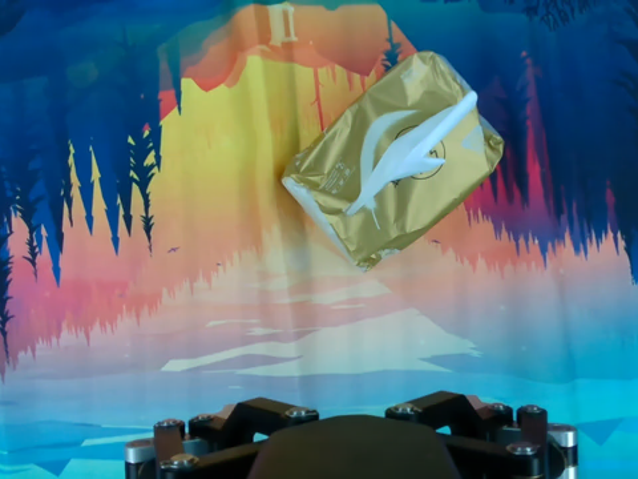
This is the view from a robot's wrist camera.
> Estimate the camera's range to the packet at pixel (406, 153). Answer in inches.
14.0
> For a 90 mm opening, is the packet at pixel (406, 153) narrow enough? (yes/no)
No
